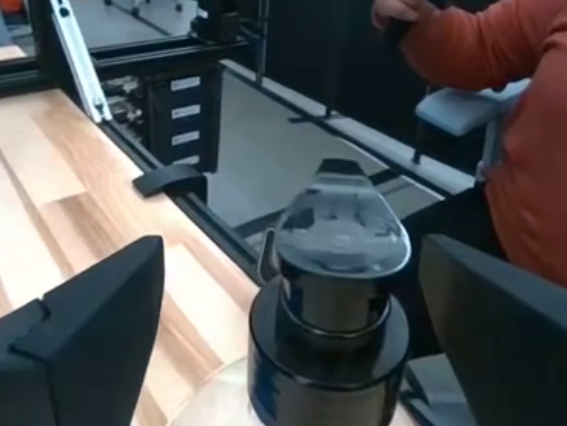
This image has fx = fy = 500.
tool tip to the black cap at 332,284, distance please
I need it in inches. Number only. 1.4
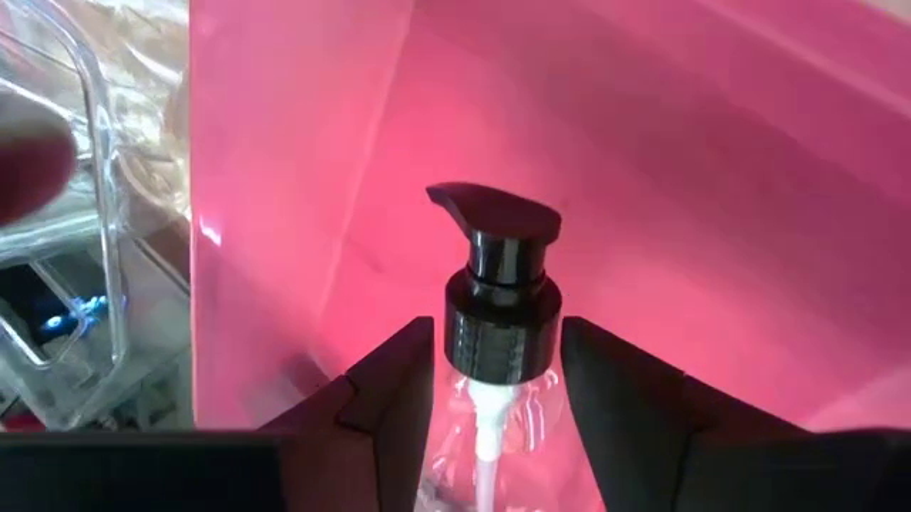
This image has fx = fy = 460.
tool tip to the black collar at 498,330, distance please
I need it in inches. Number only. 0.6
